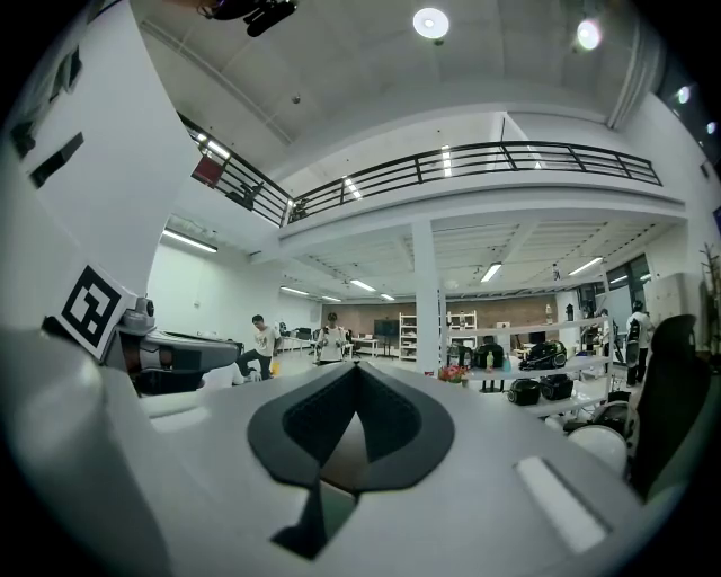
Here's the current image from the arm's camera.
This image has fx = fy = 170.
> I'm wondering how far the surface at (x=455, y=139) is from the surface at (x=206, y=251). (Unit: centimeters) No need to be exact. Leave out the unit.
603
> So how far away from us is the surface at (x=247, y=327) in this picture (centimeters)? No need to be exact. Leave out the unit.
313
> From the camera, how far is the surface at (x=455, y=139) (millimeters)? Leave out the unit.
3114
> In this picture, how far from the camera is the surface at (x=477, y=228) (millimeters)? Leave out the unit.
2028
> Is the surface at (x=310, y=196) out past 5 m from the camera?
no
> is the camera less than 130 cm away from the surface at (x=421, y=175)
no
